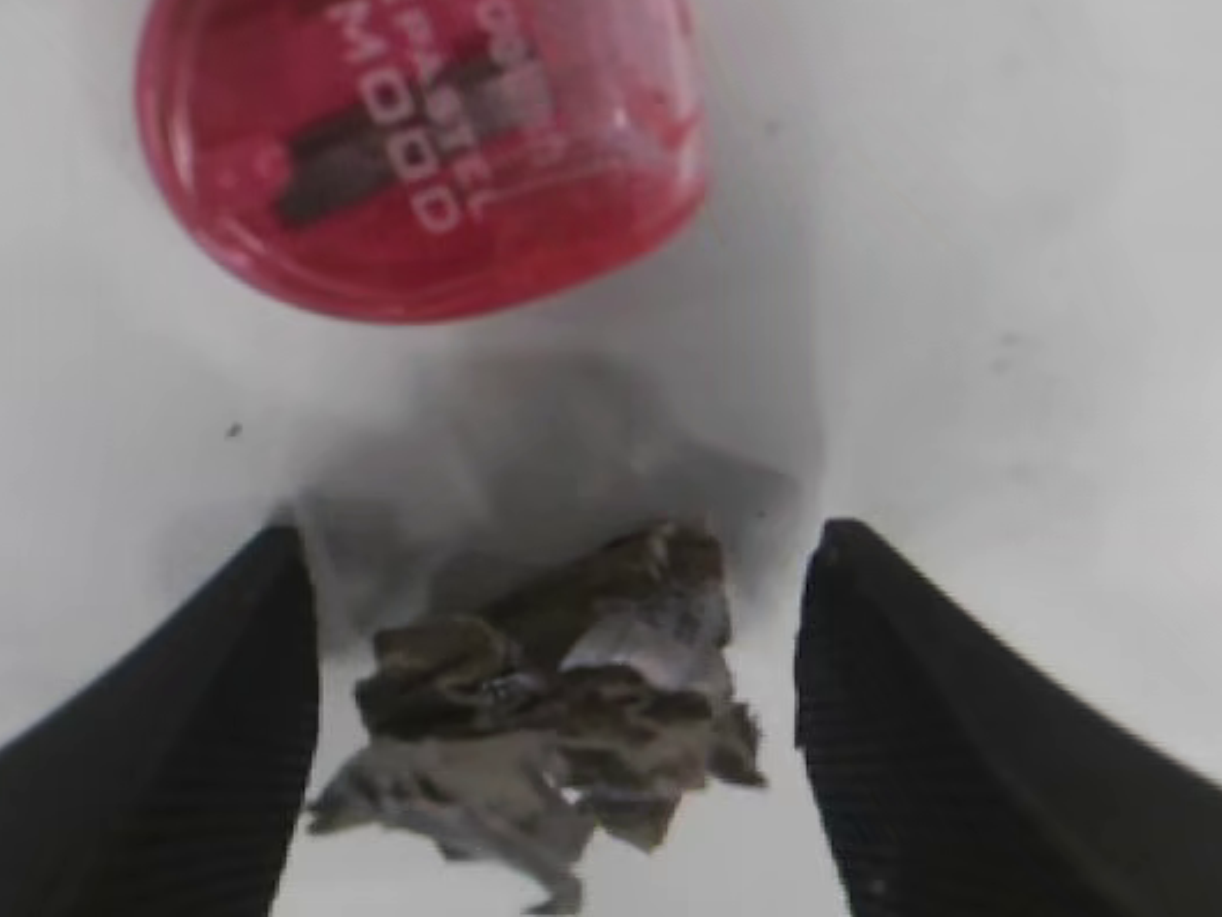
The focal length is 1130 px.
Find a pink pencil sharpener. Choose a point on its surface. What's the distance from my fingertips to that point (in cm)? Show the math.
Where the fingertips would meet: pixel (550, 556), depth ≈ 12.1 cm
Pink pencil sharpener: pixel (426, 123), depth ≈ 8.3 cm
Ahead = object depth - fingertip depth = 8.3 - 12.1 = -3.8 cm
Right of the fingertips ≈ -0.9 cm
Down from the fingertips ≈ -4.0 cm
Distance = sqrt(ahead^2 + right^2 + down^2) = sqrt((-3.8)^2 + (-0.9)^2 + (-4.0)^2) = 5.6 cm
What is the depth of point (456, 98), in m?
0.08
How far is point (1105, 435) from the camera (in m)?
0.12
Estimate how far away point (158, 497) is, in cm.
11.4
